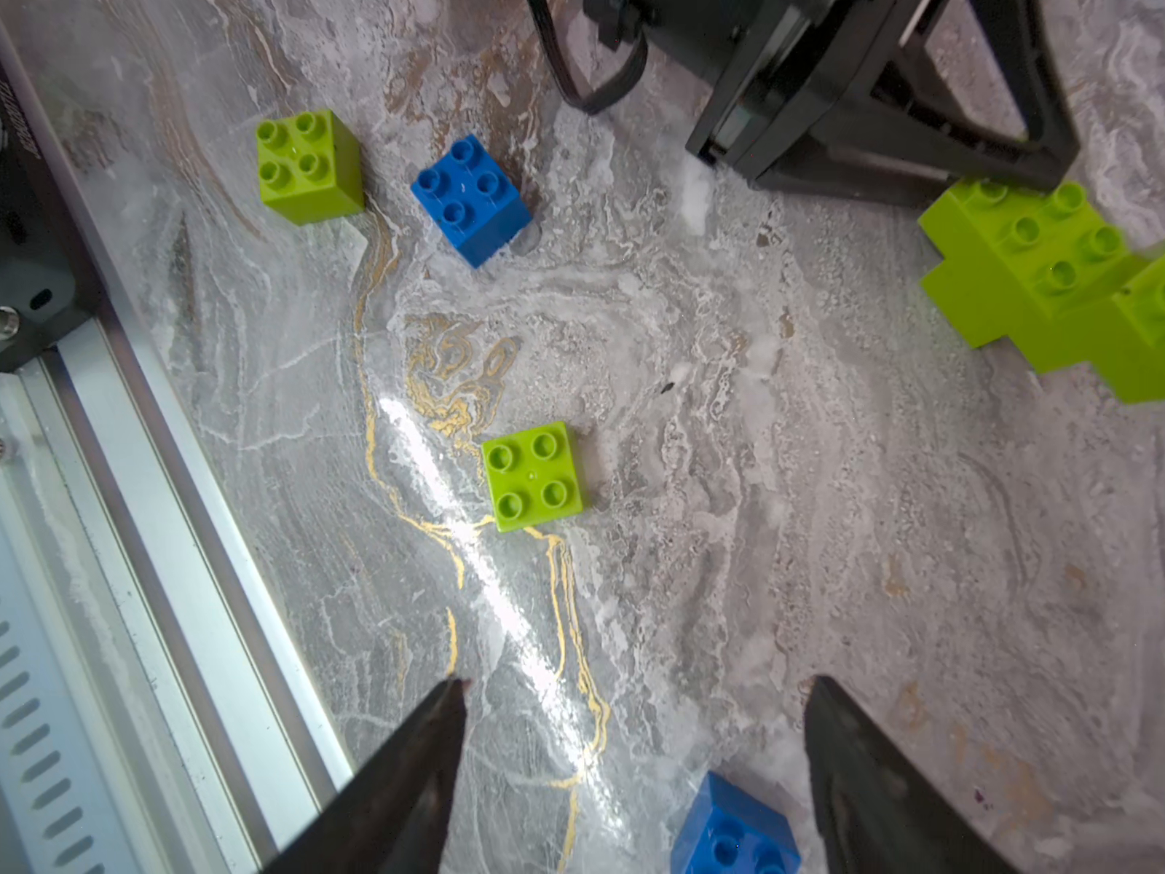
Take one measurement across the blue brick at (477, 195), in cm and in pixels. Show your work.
Physical size ≈ 3.0 cm
Opposite edges: (439, 227), (504, 174)
Apparent size = sqrt((504 - 439)^2 + (227 - 174)^2) = 84 px
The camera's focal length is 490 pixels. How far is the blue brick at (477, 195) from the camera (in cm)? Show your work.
Distance = focal length * physical size / apparent size = 490 * 3.0 / 84 = 17.5 cm
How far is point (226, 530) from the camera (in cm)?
20.3
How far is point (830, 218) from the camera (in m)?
0.20
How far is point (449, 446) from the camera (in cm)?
19.9
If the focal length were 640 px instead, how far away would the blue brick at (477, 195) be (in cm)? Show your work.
Distance = focal length * physical size / apparent size = 640 * 3.0 / 84 = 22.9 cm
